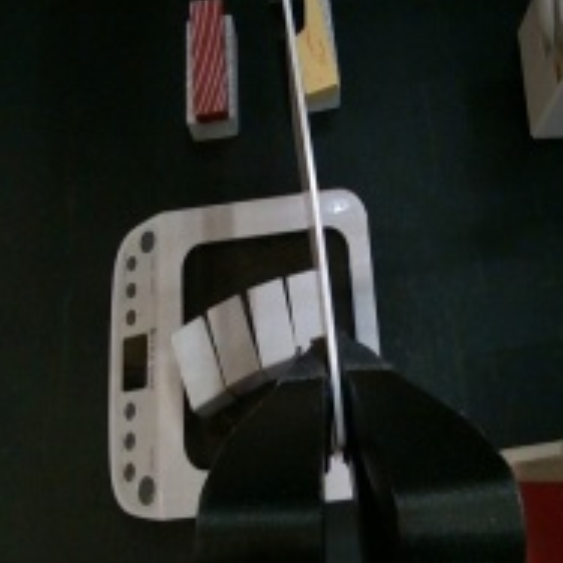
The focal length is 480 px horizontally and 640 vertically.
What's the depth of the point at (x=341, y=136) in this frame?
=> Maybe 38.6 cm.
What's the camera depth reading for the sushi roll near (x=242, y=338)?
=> 28.5 cm from the camera.
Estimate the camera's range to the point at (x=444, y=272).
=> 34.8 cm or so.
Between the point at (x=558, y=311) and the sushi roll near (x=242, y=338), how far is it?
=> Approximately 22.9 cm.
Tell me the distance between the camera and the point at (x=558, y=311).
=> Close to 33.0 cm.
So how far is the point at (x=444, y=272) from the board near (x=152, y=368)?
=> Around 21.7 cm.
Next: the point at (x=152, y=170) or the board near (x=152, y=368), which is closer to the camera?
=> The board near (x=152, y=368), I think.
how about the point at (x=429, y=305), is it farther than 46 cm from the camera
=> No.
